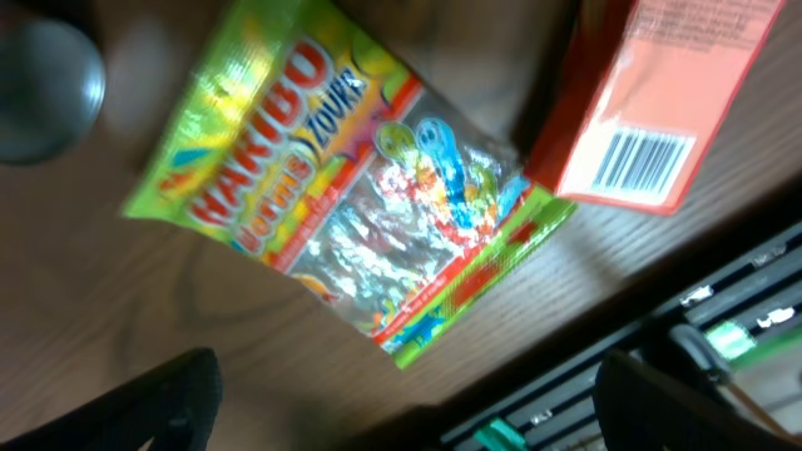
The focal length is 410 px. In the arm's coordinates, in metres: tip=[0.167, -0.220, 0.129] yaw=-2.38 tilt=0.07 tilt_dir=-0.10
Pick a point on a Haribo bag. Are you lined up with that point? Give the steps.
Haribo bag: pixel (321, 167)
Where the gripper would land: (412, 199)
Gap right in the image ≈ -0.045 m
Gap up in the image ≈ 0.017 m
Image right, in the arm's axes = (cos(yaw), sin(yaw)) = (cos(-2.38), sin(-2.38)) = (-0.724, -0.690)
Image up, in the arm's axes = (-sin(yaw), cos(yaw)) = (0.690, -0.724)
Move = gap right · image right + gap up · image up = -0.045 · (-0.724, -0.690) + 0.017 · (0.690, -0.724) = (0.044, 0.019) m
Target = tip + move = (0.167, -0.220) + (0.044, 0.019) = (0.211, -0.201) m
Length of the move = √(0.044² + 0.019²) = 0.048 m
Lined up (within 0.02 m)? 0.048 ≥ 0.02, so no
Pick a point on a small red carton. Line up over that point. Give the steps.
Small red carton: pixel (661, 54)
Where the gripper would land: (412, 199)
Gap right in the image ≈ 0.087 m
Gap up in the image ≈ 0.070 m
Image right, in the arm's axes = (cos(yaw), sin(yaw)) = (cos(-2.38), sin(-2.38)) = (-0.724, -0.690)
Image up, in the arm's axes = (-sin(yaw), cos(yaw)) = (0.690, -0.724)
Move = gap right · image right + gap up · image up = 0.087 · (-0.724, -0.690) + 0.070 · (0.690, -0.724) = (-0.015, -0.111) m
Target = tip + move = (0.167, -0.220) + (-0.015, -0.111) = (0.152, -0.331) m
Length of the move = √((-0.015)² + (-0.111)²) = 0.112 m
Lined up before moving (within 0.02 m)? 0.112 ≥ 0.02, so no
